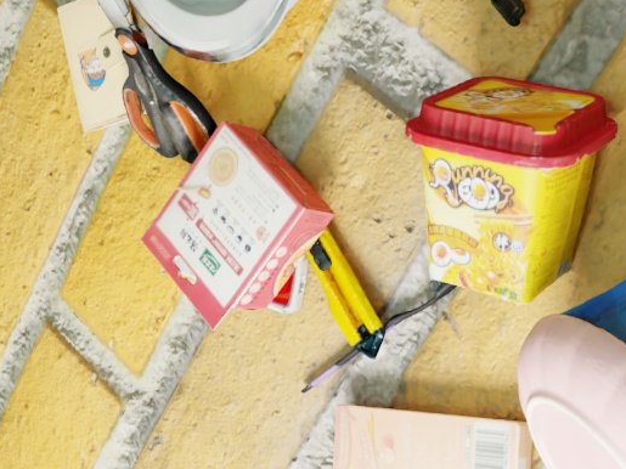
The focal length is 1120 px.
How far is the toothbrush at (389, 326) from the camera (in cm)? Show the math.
Edge pixels: (302, 389), (449, 285)
Physical span parallel to the image plane ≈ 14.0 cm
Span in the image = √((449 - 302)² + (389 - 285)²) = 180 px
Distance from the camera = focal length · physical span / span in the image = 1120 · 14.0 / 180 = 87.1 cm
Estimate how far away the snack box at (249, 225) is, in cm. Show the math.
Edge pixels: (286, 159), (184, 295)
Physical span parallel to the image plane ≈ 13.5 cm
Span in the image = √((286 - 184)² + (295 - 159)²) = 170 px
Distance from the camera = focal length · physical span / span in the image = 1120 · 13.5 / 170 = 88.9 cm
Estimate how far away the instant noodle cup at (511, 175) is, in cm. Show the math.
Edge pixels: (511, 77), (511, 302)
Physical span parallel to the image plane ≈ 14.8 cm
Span in the image = 302 - 77 = 225 px
Distance from the camera = focal length · physical span / span in the image = 1120 · 14.8 / 225 = 73.7 cm
